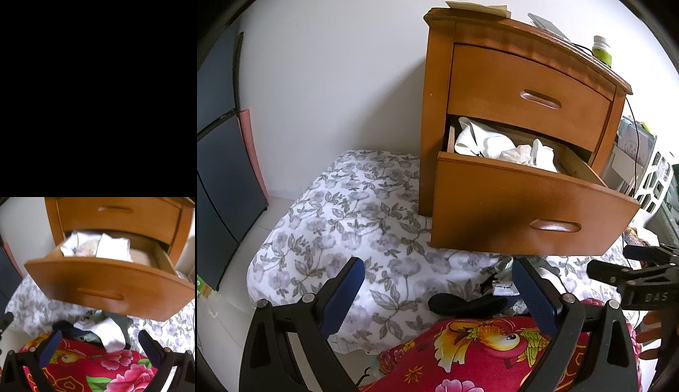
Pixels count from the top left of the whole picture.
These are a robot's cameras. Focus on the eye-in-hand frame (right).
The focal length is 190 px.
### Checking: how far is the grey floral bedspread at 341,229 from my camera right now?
43.3 centimetres

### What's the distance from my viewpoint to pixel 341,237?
41.5 centimetres

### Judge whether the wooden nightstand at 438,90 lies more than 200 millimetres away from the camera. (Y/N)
Y

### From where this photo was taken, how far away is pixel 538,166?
27.1 centimetres

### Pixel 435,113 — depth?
32.6 centimetres

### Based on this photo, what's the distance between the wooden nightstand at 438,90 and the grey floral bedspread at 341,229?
39.6 centimetres

